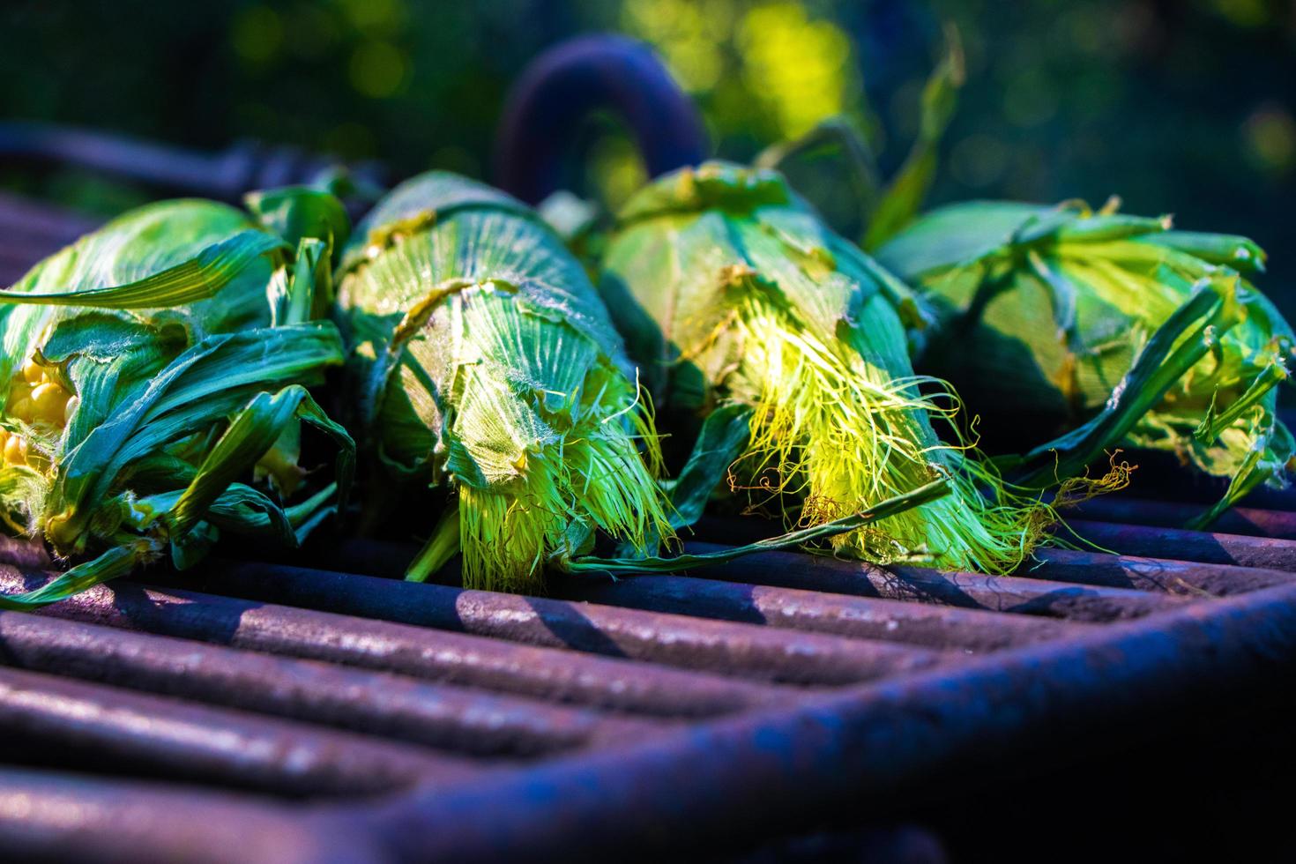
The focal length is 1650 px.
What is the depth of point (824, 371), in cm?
46.4
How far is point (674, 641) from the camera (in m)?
0.37
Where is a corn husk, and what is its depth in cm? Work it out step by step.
Pixel: (799, 372)
Endpoints: (636, 197), (993, 570)
Size in the image = sqrt((993 - 636)**2 + (570 - 197)**2) = 516 px
Actual size ~ 14.8 cm
Distance = focal length * actual size / size in the image = 1650 * 14.8 / 516 = 47.3 cm
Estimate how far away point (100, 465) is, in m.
0.41
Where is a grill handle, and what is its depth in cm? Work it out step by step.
Pixel: (584, 96)
Endpoints: (501, 132), (681, 91)
Size in the image = sqrt((681 - 501)**2 + (132 - 91)**2) = 185 px
Actual size ~ 9.3 cm
Distance = focal length * actual size / size in the image = 1650 * 9.3 / 185 = 82.9 cm
